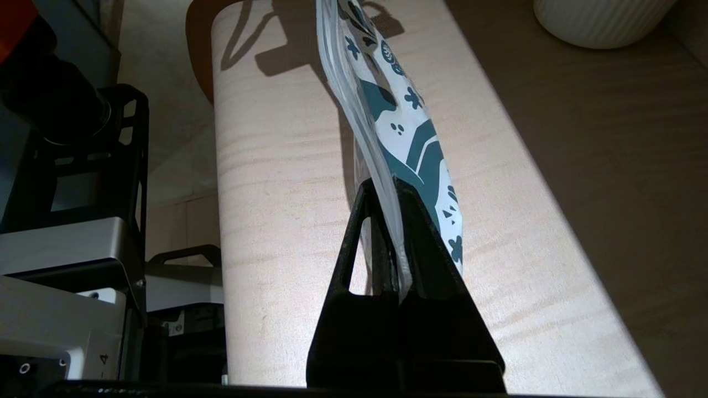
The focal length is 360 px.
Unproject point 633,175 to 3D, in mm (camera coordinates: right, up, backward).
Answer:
(180, 15, -226)

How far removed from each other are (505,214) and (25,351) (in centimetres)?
39.3

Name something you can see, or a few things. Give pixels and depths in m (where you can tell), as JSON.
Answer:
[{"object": "printed bag", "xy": [412, 127]}, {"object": "mug", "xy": [597, 22], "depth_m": 0.250}]

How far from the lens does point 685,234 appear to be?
20.6cm

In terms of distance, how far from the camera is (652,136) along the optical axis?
0.238 m

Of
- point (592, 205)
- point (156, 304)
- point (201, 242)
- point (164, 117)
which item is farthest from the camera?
point (164, 117)

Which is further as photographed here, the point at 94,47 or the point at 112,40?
the point at 112,40

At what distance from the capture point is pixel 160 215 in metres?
1.165

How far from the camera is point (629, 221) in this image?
0.213 meters

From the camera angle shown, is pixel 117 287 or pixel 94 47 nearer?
pixel 117 287

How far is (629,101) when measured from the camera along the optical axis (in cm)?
25.3

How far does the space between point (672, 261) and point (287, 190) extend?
0.768 ft

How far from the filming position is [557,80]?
267 mm

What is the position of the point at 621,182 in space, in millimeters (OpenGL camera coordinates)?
(171, 10, -225)

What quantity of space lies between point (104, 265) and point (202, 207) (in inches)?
30.52

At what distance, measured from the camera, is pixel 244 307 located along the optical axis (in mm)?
211

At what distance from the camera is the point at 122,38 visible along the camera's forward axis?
165.1 cm

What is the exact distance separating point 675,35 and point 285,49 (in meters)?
0.310
